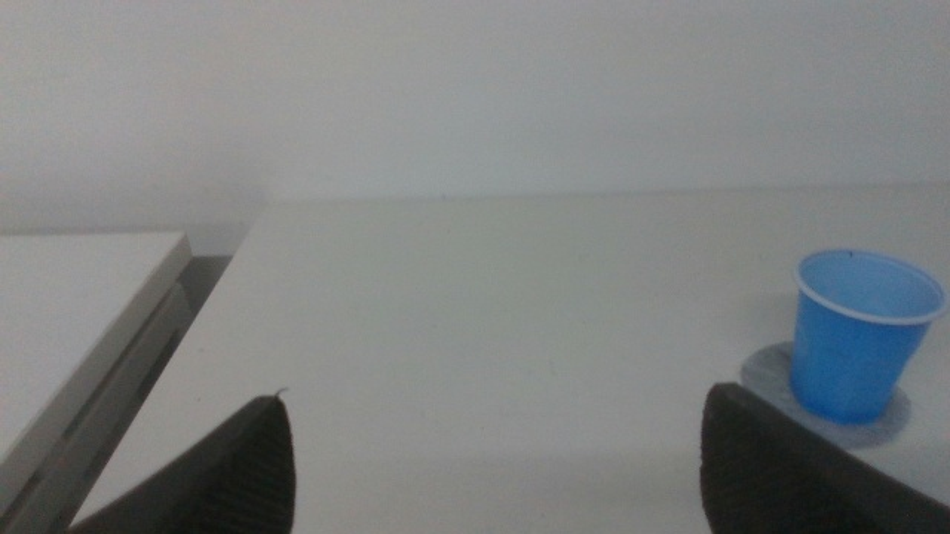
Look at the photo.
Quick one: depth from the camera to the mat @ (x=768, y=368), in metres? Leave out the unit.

0.406

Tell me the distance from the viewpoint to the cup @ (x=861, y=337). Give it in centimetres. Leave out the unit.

32.2

